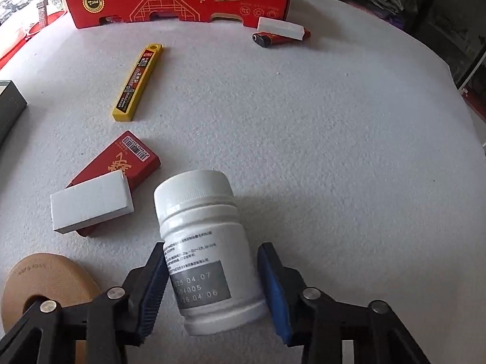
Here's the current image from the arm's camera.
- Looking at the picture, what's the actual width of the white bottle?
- About 0.04 m
